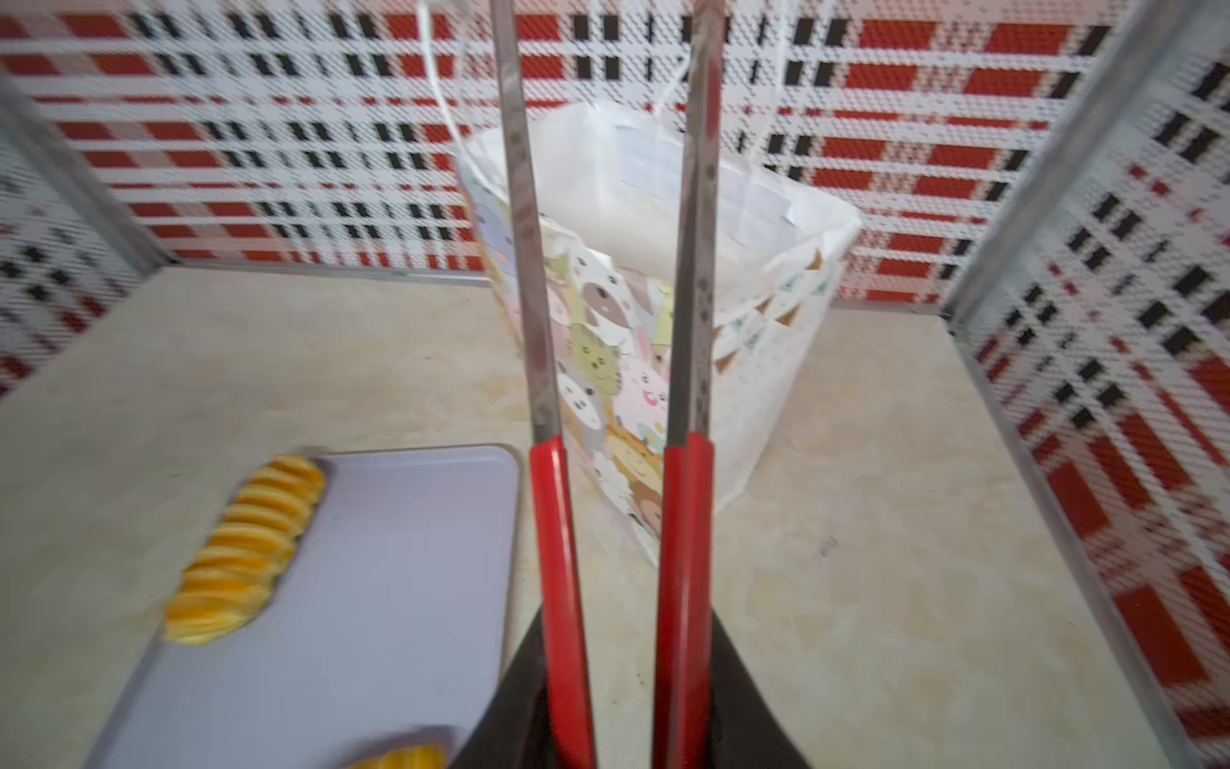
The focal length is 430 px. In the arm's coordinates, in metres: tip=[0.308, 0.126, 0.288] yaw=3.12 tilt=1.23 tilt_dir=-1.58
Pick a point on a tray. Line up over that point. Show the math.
Tray: pixel (360, 668)
Going straight down, the gripper lands at: (631, 755)
Error right in the image ≈ -0.205 m
Error up in the image ≈ 0.049 m
Image right, in the arm's axes = (cos(yaw), sin(yaw)) = (cos(3.12), sin(3.12)) = (-1.000, 0.022)
Image up, in the arm's axes = (-sin(yaw), cos(yaw)) = (-0.022, -1.000)
Move = error right × image right + error up × image up = -0.205 × (-1.000, 0.022) + 0.049 × (-0.022, -1.000) = (0.204, -0.054) m
New position = tip + move = (0.308, 0.126) + (0.204, -0.054) = (0.512, 0.072) m
Distance to move = √(0.204² + (-0.054)²) = 0.211 m
Lined up before the move (within 0.02 m)? 0.211 ≥ 0.02, so no
